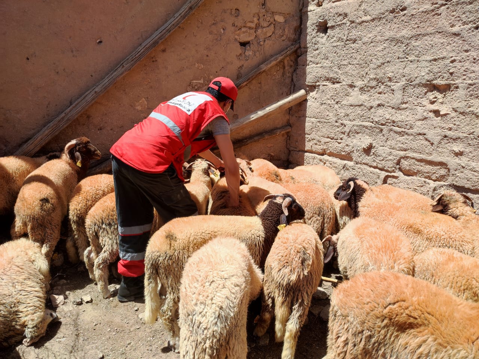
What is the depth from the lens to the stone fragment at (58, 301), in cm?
357.4
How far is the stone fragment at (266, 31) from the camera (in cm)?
589.1
